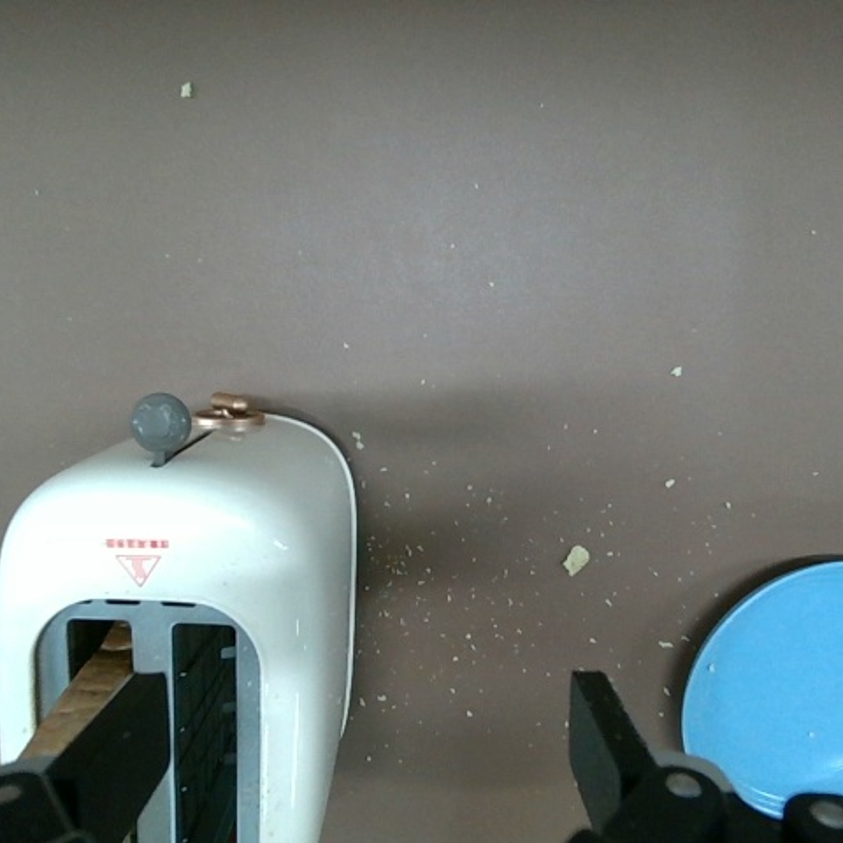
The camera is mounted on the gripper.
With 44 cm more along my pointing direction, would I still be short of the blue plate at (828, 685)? No
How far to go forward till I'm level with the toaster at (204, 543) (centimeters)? 9 cm ahead.
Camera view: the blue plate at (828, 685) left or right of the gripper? I'd say right.
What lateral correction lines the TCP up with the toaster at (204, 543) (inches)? For the toaster at (204, 543): 3 in left.
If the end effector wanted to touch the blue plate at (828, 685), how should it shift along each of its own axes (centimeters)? The gripper should go 28 cm right, 13 cm down and 27 cm forward.
